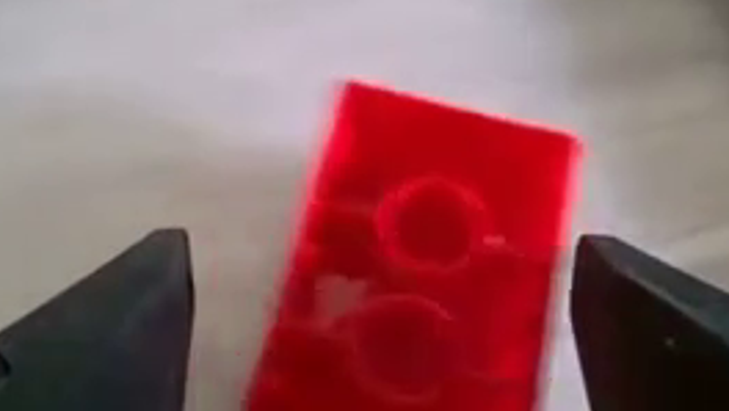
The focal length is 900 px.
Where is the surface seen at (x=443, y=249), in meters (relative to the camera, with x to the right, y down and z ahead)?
(0.010, 0.006, 0.120)

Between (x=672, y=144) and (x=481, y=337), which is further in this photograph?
(x=672, y=144)

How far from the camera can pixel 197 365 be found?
0.128 m

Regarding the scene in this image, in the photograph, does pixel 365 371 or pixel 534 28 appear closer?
pixel 365 371

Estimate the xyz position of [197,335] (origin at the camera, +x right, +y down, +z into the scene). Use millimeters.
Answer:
(-24, 18, 129)

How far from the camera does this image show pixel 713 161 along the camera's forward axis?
0.146 m

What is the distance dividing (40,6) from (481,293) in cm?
8.9

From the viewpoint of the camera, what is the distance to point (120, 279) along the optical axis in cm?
8.7

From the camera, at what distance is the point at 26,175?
0.447 ft

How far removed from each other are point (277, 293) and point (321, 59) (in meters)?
0.041

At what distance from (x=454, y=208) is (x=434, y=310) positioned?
0.047 feet

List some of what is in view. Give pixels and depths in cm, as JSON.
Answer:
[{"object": "red block", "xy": [410, 299], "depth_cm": 11.7}]

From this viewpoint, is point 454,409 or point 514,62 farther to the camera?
point 514,62

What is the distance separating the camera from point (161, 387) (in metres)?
0.088

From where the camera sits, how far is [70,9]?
0.149 meters

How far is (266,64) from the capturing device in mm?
147

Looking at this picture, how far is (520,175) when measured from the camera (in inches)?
4.96

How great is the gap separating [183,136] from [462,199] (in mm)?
47
